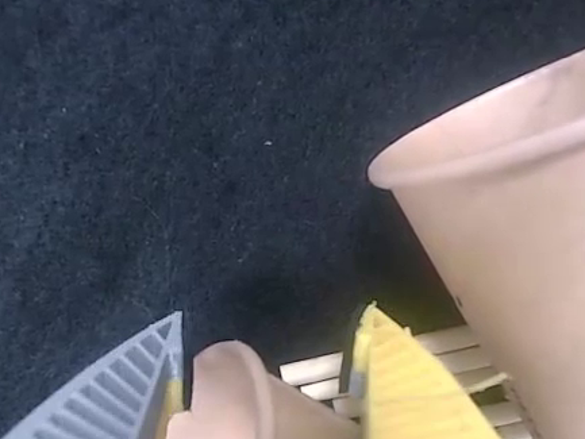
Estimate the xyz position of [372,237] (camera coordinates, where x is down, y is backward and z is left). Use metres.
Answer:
(0.004, -0.150, -0.019)

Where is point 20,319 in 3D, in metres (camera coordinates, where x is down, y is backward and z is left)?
(0.023, -0.138, 0.063)

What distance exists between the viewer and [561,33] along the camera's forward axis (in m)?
0.153

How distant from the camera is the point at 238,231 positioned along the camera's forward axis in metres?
0.144

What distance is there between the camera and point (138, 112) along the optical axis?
137 millimetres

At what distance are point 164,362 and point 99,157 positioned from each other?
5.3 cm

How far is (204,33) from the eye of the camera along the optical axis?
0.138 m

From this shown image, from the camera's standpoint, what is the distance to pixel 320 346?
0.493 feet

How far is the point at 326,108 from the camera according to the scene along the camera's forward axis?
14.4 cm

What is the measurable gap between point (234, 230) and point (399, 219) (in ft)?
0.131

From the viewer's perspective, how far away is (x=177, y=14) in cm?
13.6

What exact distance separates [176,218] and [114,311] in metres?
0.026

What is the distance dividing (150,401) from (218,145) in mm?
63

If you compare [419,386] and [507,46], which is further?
[507,46]

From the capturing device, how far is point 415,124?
0.148 m

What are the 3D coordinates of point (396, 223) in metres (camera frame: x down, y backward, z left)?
(0.001, -0.150, -0.025)

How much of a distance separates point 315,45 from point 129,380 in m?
0.084

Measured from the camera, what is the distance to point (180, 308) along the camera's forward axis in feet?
0.471

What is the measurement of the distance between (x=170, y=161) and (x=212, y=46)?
27mm

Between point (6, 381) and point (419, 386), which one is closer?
point (419, 386)
